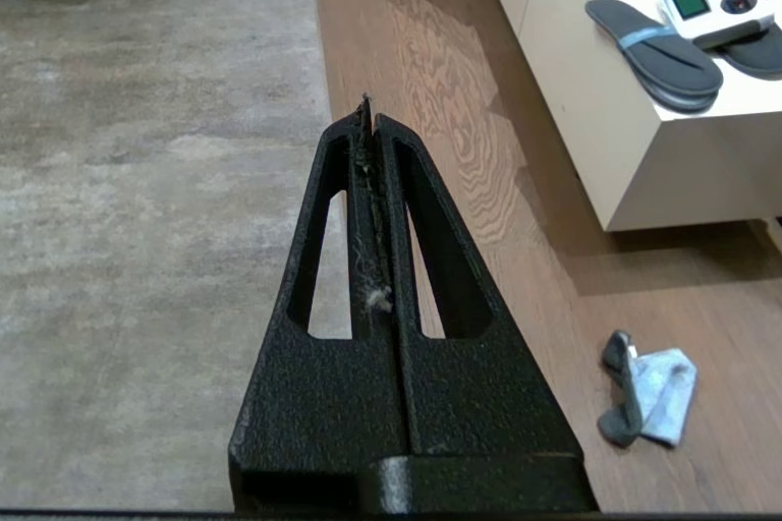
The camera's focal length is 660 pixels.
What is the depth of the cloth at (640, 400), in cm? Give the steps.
True size ≈ 15.4 cm
Edge pixels: (629, 445), (653, 353)
Apparent size = sqrt((653 - 629)^2 + (445 - 353)^2) = 95 px
Distance from the camera = focal length * true size / apparent size = 660 * 15.4 / 95 = 107.0 cm
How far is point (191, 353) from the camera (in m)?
1.185
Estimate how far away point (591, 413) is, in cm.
109.6
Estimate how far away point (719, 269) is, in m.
1.270
